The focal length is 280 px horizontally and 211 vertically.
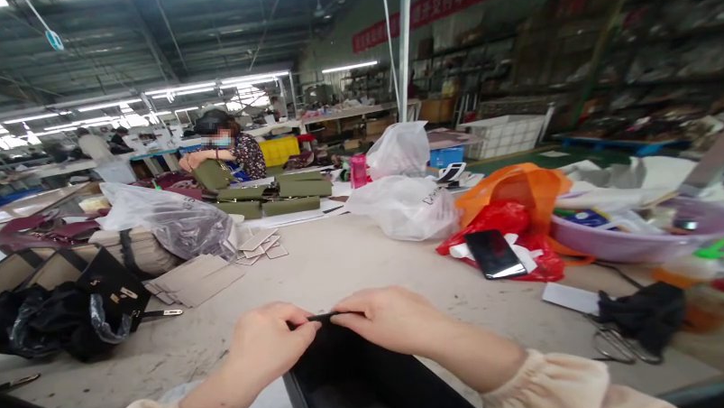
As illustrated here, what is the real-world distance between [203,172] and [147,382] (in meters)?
1.40

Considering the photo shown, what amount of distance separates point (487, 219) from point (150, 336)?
0.88 meters

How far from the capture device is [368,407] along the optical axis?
1.140 ft

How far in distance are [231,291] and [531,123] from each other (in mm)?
4676

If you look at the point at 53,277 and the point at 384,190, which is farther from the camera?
the point at 384,190

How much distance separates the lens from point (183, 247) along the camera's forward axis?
0.71 m

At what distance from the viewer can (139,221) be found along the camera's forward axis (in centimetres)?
62.3

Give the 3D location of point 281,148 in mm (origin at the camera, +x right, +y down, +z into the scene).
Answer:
(-1466, -1304, 5208)

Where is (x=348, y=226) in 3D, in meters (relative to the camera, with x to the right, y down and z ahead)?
(-0.048, 0.099, 0.983)

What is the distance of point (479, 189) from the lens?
0.81 metres

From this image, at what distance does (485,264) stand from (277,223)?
724 mm

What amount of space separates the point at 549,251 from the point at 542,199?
0.505 ft

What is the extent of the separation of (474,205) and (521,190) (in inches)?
8.93

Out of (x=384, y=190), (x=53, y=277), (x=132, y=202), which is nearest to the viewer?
(x=53, y=277)

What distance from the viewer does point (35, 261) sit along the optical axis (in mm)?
495

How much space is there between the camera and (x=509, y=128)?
13.659 ft

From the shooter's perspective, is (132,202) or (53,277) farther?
(132,202)

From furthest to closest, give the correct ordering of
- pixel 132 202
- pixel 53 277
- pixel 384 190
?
1. pixel 384 190
2. pixel 132 202
3. pixel 53 277

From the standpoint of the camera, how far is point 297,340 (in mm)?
228

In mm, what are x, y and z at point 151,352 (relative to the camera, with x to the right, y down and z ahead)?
(-419, 388, 416)

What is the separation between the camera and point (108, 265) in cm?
50.0

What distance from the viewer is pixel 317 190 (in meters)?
1.31
